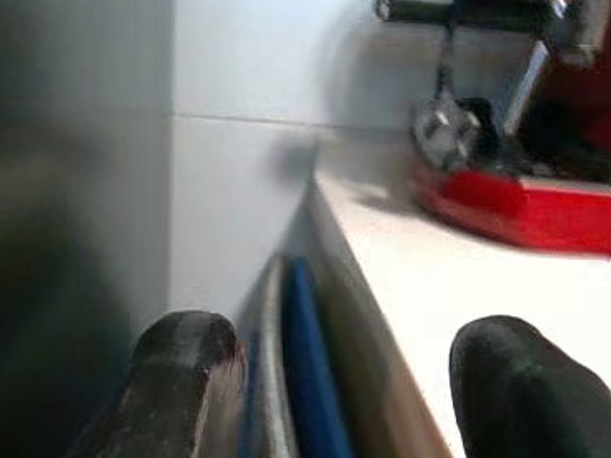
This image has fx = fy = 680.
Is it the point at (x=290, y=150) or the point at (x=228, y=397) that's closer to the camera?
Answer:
The point at (x=228, y=397) is closest.
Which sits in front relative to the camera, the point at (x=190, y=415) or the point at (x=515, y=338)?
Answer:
The point at (x=190, y=415), I think.
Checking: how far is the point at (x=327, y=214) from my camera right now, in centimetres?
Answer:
Maybe 51.8 cm.
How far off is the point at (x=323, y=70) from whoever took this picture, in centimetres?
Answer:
Around 62.4 cm.
